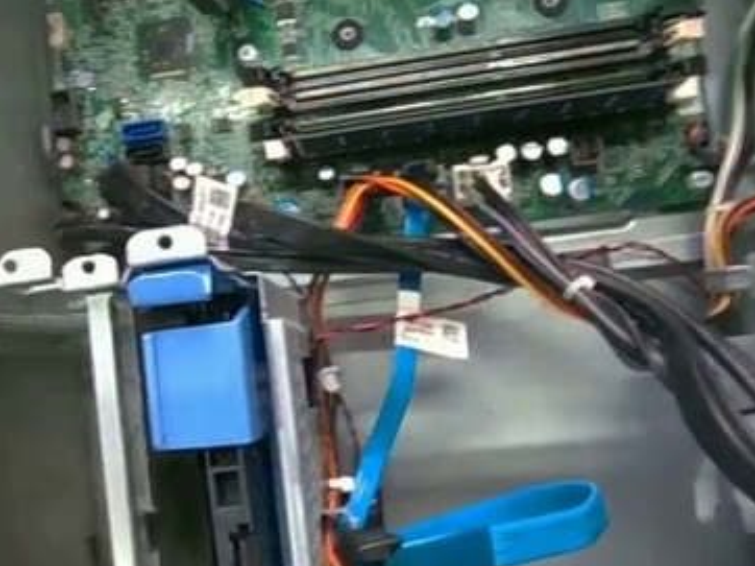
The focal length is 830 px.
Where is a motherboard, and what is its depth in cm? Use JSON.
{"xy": [293, 13], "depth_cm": 31.8}
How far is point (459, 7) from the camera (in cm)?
30.2
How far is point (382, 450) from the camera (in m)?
0.263
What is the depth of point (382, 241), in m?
0.254
